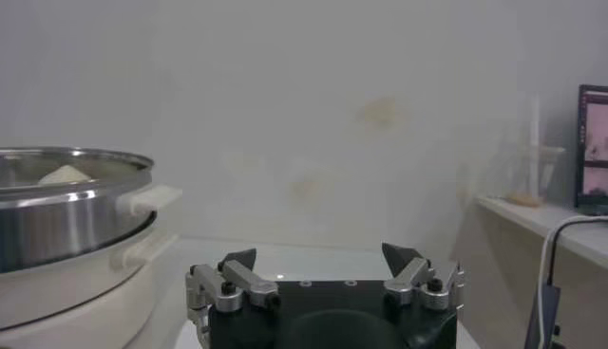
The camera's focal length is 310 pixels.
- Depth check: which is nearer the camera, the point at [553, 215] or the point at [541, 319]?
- the point at [541, 319]
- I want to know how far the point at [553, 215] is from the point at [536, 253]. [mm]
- around 229mm
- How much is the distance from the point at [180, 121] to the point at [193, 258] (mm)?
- around 296mm
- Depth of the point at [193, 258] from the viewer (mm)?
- around 630mm
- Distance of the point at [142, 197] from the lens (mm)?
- around 354mm
